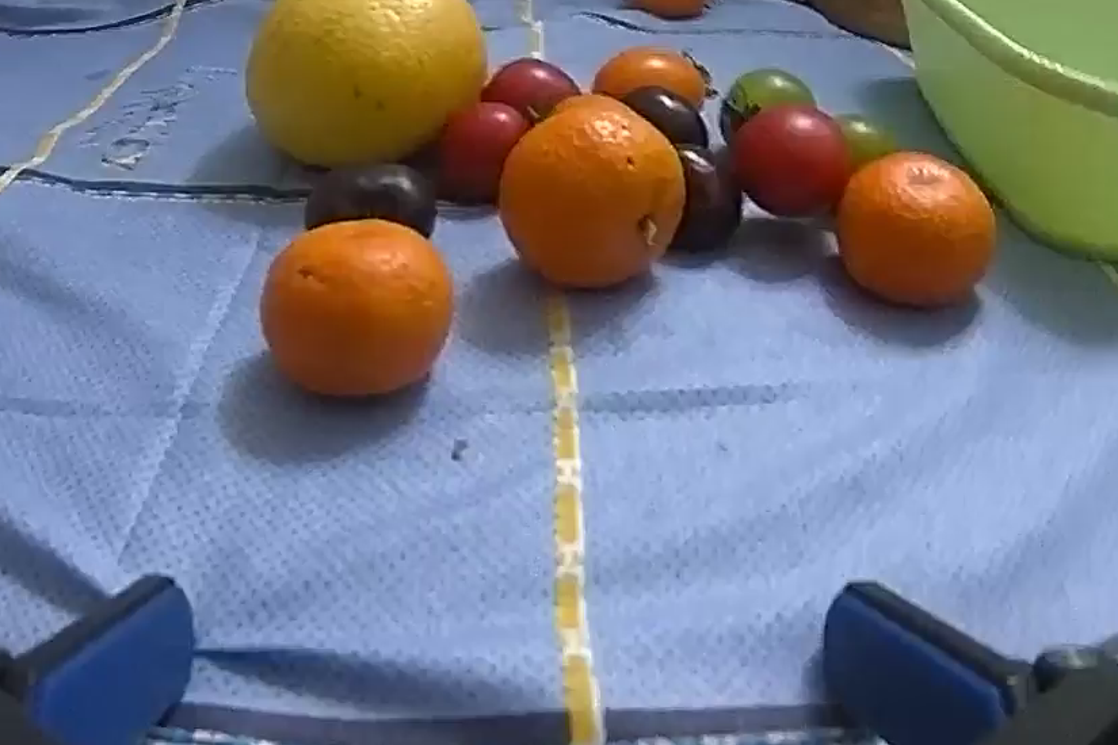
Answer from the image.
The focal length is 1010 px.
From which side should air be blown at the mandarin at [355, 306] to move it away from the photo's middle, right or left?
right
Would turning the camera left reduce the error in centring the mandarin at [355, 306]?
yes
